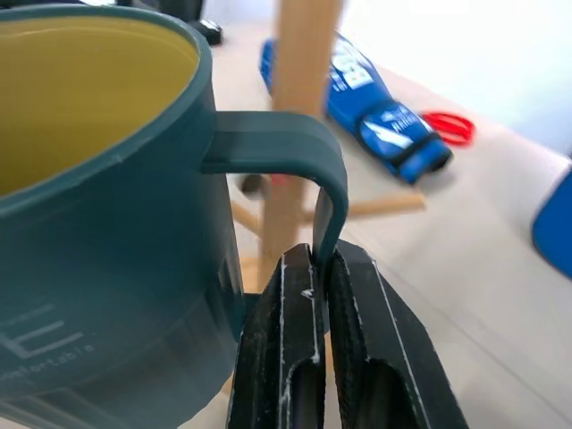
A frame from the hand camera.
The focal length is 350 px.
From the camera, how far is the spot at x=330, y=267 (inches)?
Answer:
3.3 in.
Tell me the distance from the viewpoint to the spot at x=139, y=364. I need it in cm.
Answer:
8.4 cm.
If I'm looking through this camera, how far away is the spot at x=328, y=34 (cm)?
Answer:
11.6 cm.
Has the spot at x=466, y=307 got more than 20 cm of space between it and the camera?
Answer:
Yep.
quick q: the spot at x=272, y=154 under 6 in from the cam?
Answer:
Yep.
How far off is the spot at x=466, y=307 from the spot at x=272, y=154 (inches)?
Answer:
11.2 in.
